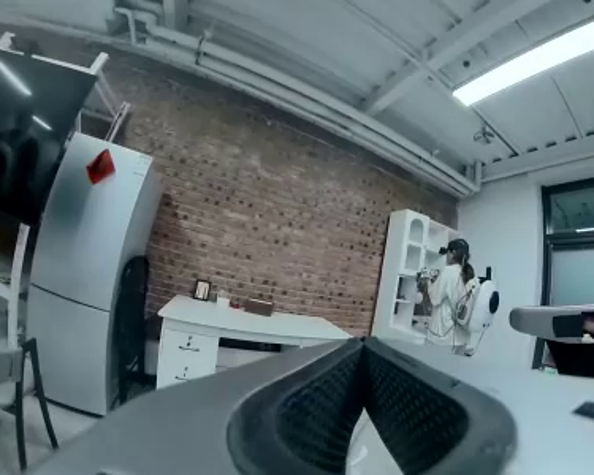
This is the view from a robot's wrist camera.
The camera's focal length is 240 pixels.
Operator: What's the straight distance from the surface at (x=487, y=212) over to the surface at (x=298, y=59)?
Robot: Approx. 275cm
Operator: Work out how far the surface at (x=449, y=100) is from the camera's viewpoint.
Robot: Approx. 169cm
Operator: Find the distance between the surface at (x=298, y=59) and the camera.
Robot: Approx. 184cm
